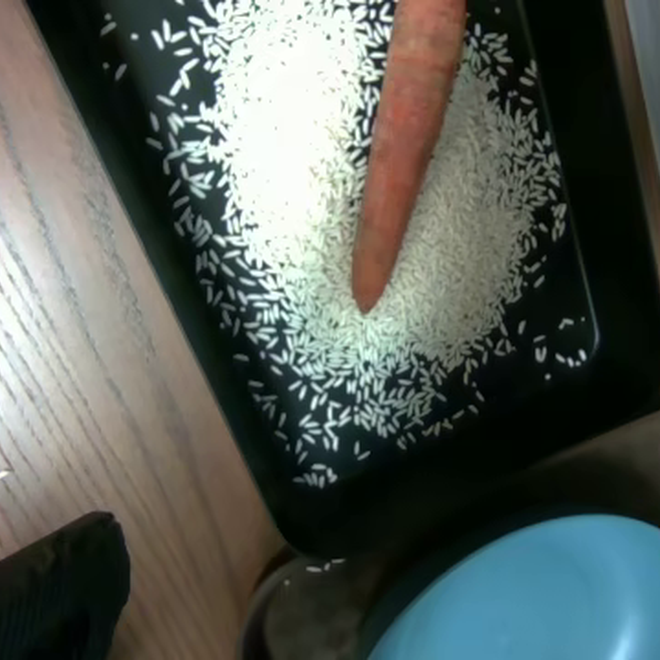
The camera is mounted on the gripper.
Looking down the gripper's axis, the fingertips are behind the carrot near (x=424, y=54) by 0.167 metres.
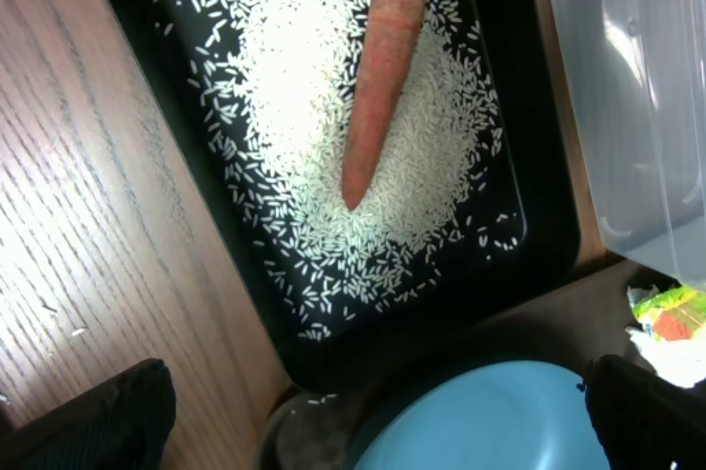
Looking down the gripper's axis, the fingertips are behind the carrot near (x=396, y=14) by 0.167 metres.
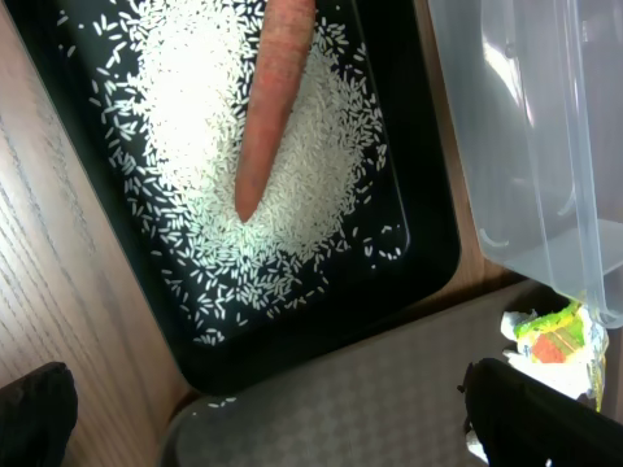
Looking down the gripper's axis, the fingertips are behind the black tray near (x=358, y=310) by 0.165 metres.
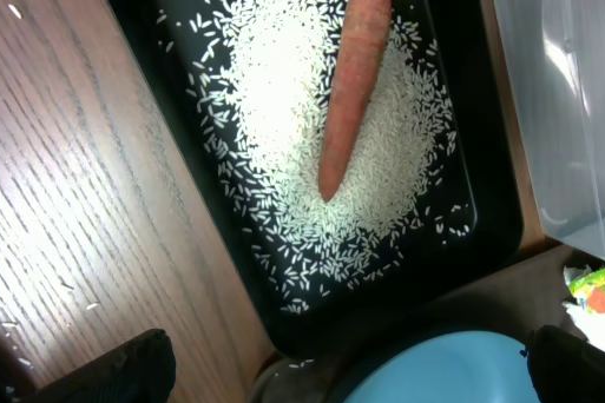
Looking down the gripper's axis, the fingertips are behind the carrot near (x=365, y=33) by 0.167 metres.
